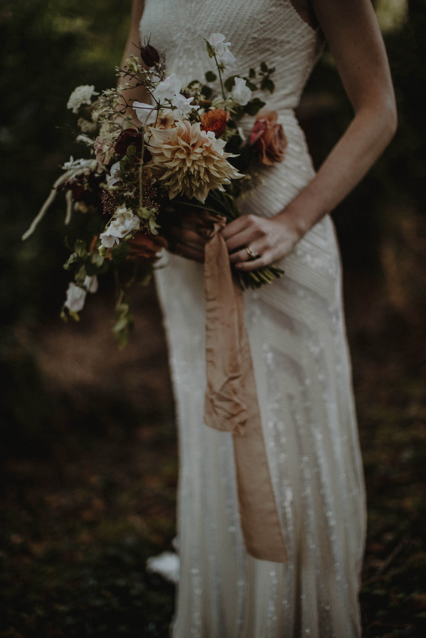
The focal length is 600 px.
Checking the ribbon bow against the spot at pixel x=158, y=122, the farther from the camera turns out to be the ribbon bow.
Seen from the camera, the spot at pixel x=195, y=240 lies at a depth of 123.7 centimeters.
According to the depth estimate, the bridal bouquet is 106.1 centimeters from the camera.
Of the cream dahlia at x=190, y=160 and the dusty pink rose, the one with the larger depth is the dusty pink rose.
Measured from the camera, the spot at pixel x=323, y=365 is 138.9 centimeters away.
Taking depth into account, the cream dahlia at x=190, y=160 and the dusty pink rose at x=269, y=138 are 24.8 centimeters apart.
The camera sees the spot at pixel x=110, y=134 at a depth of 108.6 centimeters.
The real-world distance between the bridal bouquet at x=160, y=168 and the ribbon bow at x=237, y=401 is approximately 48.0 centimeters.
